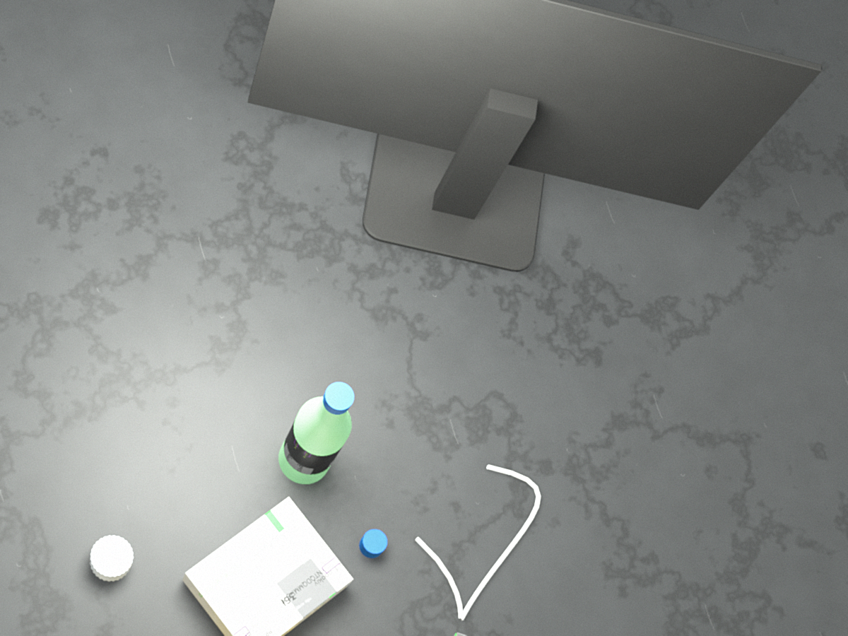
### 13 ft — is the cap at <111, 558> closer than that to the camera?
yes

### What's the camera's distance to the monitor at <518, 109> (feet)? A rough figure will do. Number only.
6

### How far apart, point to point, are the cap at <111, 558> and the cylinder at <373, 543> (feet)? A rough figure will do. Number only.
1

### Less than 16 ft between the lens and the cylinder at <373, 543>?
yes

